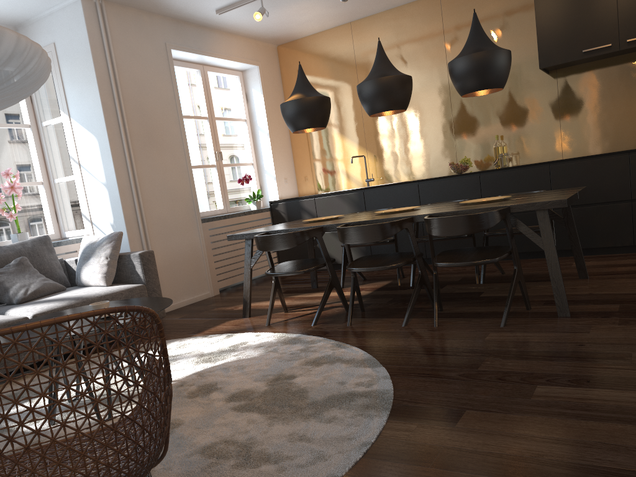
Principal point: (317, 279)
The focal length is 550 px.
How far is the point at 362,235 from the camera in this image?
346 centimetres

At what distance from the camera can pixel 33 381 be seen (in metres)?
3.42

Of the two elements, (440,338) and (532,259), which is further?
(532,259)

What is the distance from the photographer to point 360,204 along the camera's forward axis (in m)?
6.01

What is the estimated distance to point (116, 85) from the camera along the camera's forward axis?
15.9 ft

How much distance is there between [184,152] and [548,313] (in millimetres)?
3794

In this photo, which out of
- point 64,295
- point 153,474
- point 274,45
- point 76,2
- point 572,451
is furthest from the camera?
point 274,45

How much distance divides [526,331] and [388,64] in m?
2.17

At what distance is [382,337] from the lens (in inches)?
130

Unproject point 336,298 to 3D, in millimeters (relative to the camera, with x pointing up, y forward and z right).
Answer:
(-159, 4702, 162)

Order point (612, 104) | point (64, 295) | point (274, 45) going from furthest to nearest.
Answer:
point (274, 45) > point (612, 104) > point (64, 295)

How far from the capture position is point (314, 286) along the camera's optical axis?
5343mm

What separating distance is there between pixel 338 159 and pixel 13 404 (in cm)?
593

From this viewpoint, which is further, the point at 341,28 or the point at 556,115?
the point at 341,28

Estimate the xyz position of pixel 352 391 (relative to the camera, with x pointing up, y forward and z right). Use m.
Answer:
(-0.50, 2.48, 0.16)

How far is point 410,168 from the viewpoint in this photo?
6.37 m

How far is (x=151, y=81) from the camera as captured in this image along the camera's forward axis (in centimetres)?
517

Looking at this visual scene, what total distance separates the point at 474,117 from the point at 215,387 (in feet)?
14.5

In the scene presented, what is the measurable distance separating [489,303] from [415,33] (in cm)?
365

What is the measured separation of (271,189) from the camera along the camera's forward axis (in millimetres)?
6854

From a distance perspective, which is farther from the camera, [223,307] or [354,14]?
[354,14]

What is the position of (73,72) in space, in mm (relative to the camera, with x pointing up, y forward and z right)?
(1811, 4794, -2133)

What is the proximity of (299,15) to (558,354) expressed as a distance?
4.76 metres
